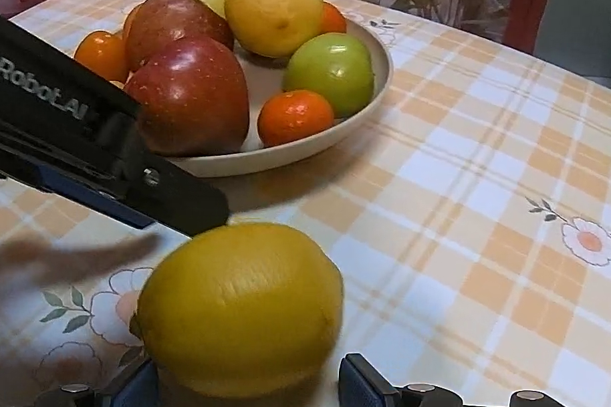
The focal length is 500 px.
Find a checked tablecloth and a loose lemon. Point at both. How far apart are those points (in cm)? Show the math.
Checked tablecloth: at (539, 156), depth ≈ 24.3 cm
Loose lemon: at (240, 309), depth ≈ 11.8 cm
Offset across the image ≈ 17.9 cm
Depth offset = 24.3 - 11.8 = 12.5 cm
Straight-line distance = sqrt(offset across the image^2 + depth offset^2) = sqrt(17.9^2 + 12.5^2) = 21.8 cm
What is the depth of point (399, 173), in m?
0.24
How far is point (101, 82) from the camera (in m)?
0.10
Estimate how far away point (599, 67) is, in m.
1.19
